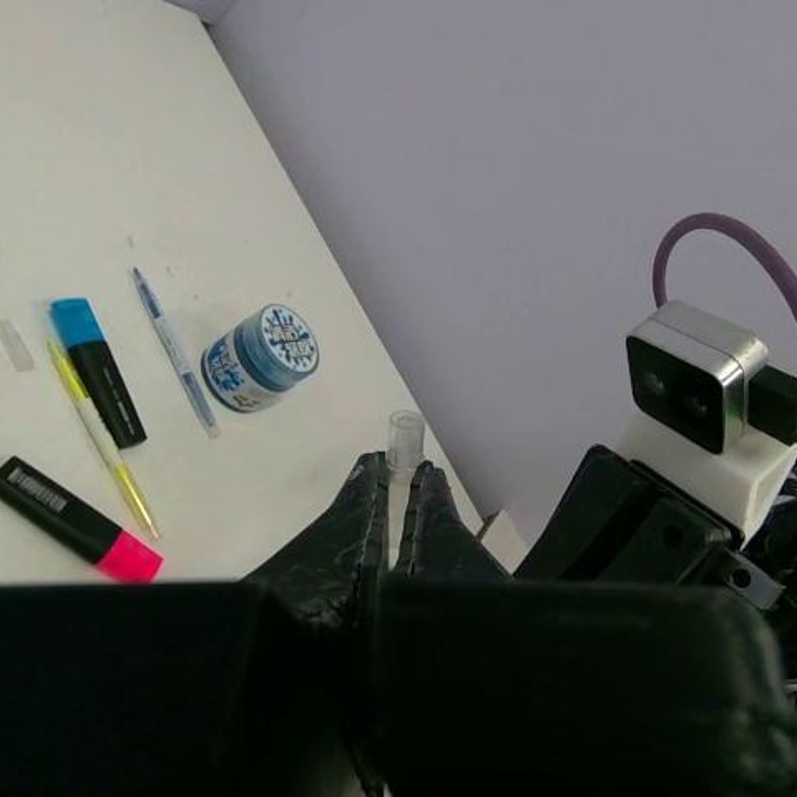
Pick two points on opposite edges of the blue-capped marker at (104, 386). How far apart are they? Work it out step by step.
Physical size ≈ 10.7 cm
Edges: (65, 299), (131, 446)
Size in pixels = √((131 − 65)² + (446 − 299)²) = 161 px
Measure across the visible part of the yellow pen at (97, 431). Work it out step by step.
Physical size ≈ 14.1 cm
Edges: (50, 344), (155, 538)
Size in pixels = √((155 − 50)² + (538 − 344)²) = 221 px
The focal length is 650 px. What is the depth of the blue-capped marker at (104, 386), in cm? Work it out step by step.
Distance from the camera = focal length × physical size / size in pixels = 650 × 10.7 / 161 = 43.2 cm
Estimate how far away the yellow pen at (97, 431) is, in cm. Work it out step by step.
Distance from the camera = focal length × physical size / size in pixels = 650 × 14.1 / 221 = 41.5 cm
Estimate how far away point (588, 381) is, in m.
0.745
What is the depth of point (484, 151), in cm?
72.2
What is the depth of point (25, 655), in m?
0.032
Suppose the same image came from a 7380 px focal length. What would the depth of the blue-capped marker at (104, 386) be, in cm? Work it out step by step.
Distance from the camera = focal length × physical size / size in pixels = 7380 × 10.7 / 161 = 490.5 cm
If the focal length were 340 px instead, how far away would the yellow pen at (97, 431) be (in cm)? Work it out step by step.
Distance from the camera = focal length × physical size / size in pixels = 340 × 14.1 / 221 = 21.7 cm
